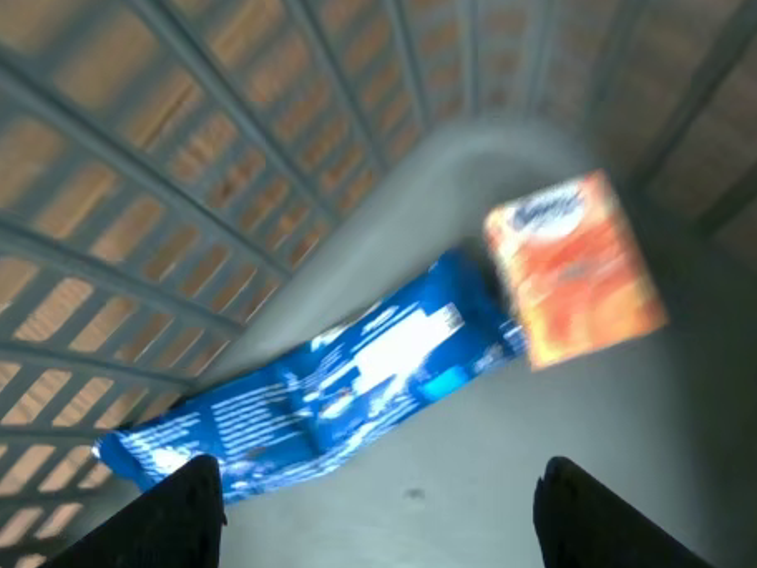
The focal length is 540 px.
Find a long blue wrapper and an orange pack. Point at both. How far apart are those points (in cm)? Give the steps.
Long blue wrapper: at (324, 386), depth ≈ 25.0 cm
Orange pack: at (571, 269), depth ≈ 22.9 cm
Difference across the image ≈ 12.0 cm
Depth difference = 25.0 - 22.9 = 2.1 cm
Distance = √(difference across the image² + depth difference²) = √(12.0² + 2.1²) = 12.2 cm
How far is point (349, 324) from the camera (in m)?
0.261
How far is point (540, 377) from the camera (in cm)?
24.9
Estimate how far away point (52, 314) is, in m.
0.173
